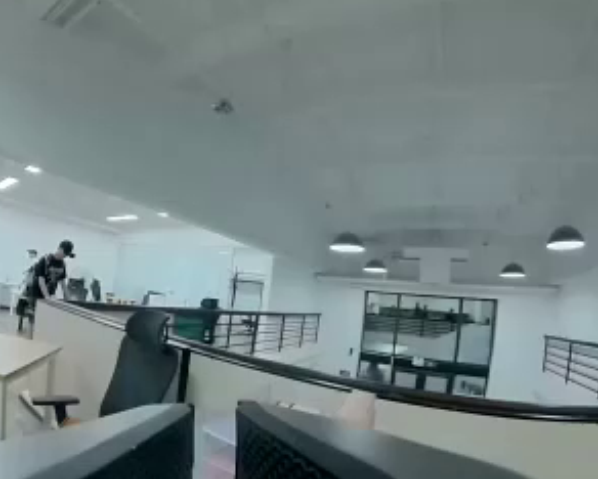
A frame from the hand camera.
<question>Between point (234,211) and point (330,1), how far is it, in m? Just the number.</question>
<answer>2.97</answer>
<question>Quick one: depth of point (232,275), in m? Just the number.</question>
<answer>5.55</answer>
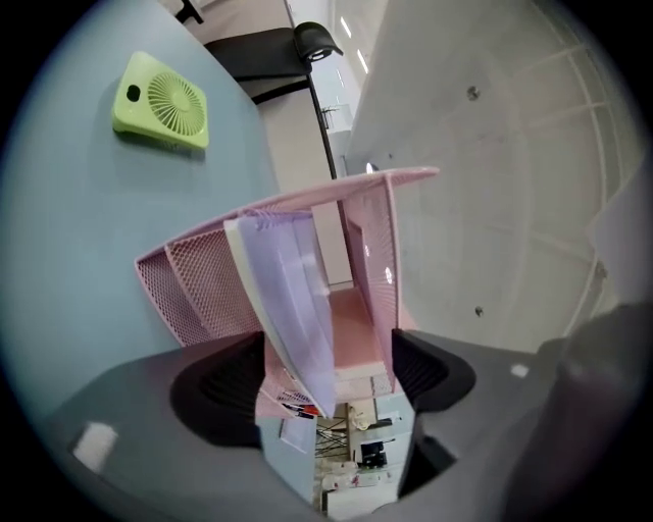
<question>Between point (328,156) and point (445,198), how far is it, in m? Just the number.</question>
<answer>3.70</answer>
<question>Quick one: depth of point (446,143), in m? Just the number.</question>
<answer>2.26</answer>
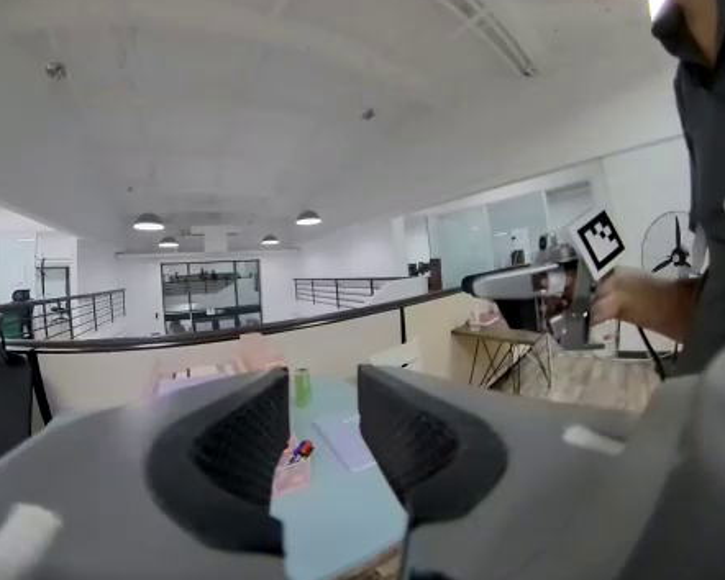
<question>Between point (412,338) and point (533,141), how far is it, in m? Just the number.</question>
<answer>2.96</answer>
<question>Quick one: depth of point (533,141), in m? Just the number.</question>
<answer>2.54</answer>
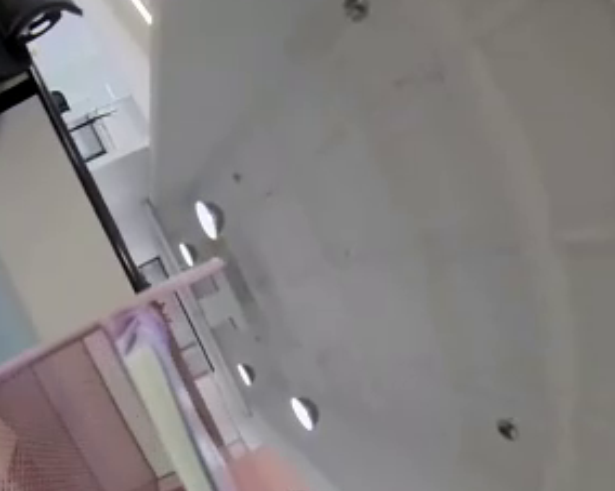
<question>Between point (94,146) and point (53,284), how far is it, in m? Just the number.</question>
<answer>5.66</answer>
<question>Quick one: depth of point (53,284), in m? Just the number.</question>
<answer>0.53</answer>
